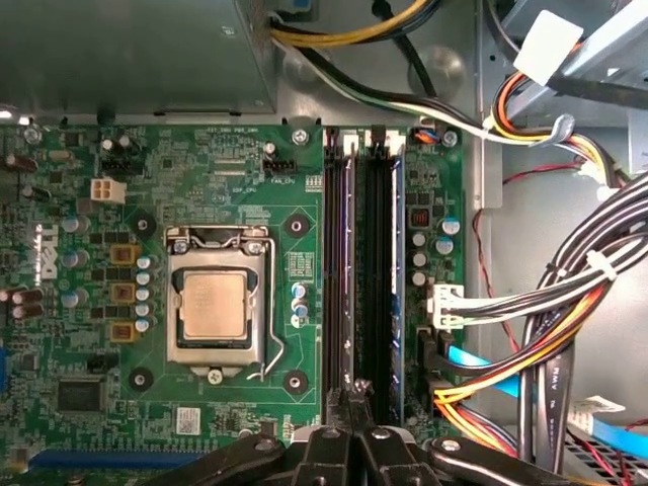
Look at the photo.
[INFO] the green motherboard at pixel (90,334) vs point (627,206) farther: The green motherboard at pixel (90,334)
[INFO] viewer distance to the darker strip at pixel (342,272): 18.5 centimetres
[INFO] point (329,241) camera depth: 19.2 centimetres
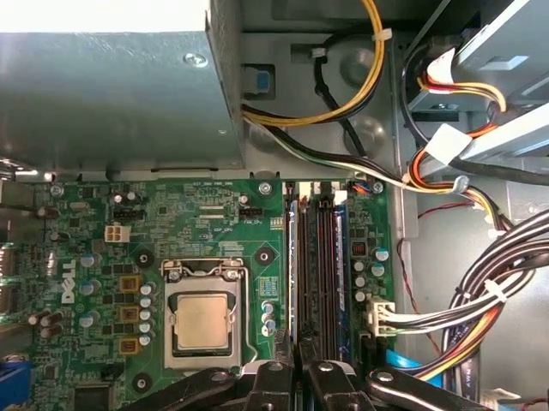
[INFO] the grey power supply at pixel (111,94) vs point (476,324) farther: Point (476,324)
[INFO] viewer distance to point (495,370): 23.3 centimetres
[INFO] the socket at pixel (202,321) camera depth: 20.4 centimetres
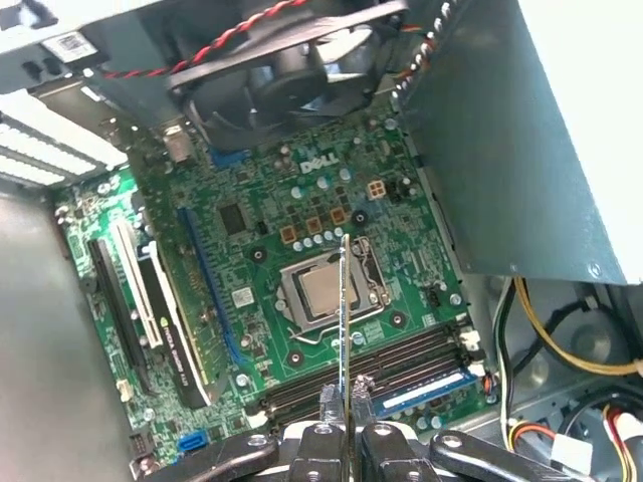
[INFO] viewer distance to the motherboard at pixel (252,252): 27.4 centimetres
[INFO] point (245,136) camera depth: 21.8 centimetres
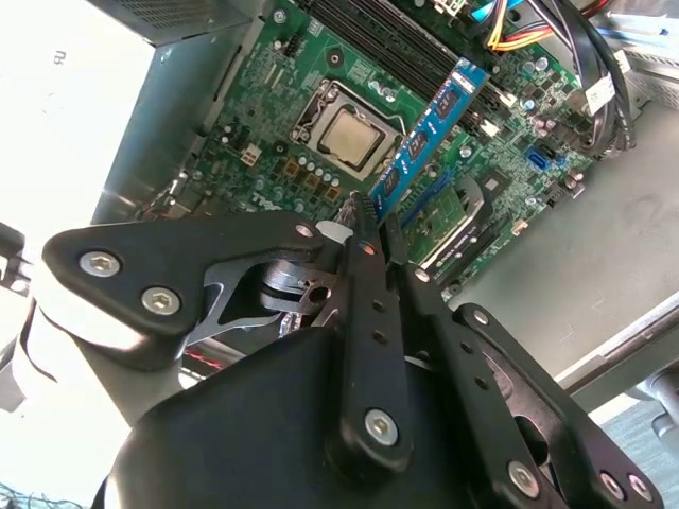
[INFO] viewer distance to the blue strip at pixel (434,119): 14.8 centimetres
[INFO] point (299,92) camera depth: 29.3 centimetres
